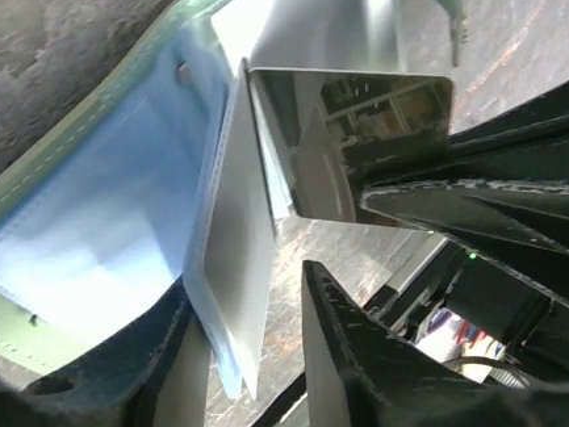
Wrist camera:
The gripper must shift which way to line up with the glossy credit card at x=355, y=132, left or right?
right
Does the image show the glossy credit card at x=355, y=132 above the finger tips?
yes
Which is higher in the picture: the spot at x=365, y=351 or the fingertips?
the fingertips
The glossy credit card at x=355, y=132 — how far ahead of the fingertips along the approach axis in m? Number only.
0.043
